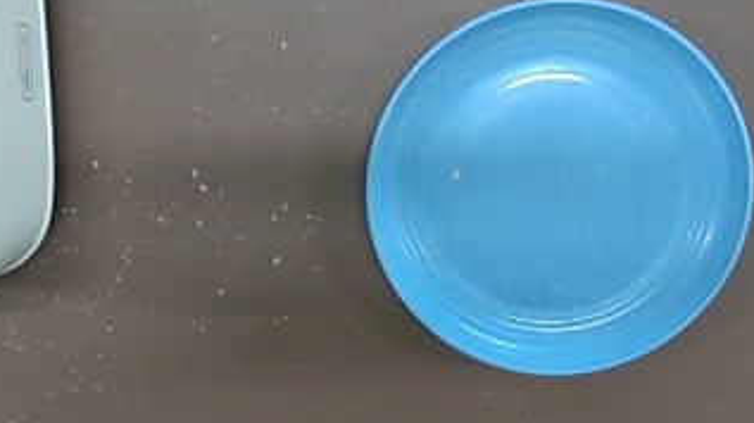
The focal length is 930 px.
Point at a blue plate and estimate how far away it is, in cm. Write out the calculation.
Position in the image: (562, 165)
Edge pixels: (367, 186), (752, 186)
Size in pixels = 752 - 367 = 385 px
Real size: about 19.9 cm
Distance = focal length * real size / size in pixels = 930 * 19.9 / 385 = 48.1 cm
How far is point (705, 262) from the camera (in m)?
0.488
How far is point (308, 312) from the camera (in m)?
0.515
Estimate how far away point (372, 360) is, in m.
0.520
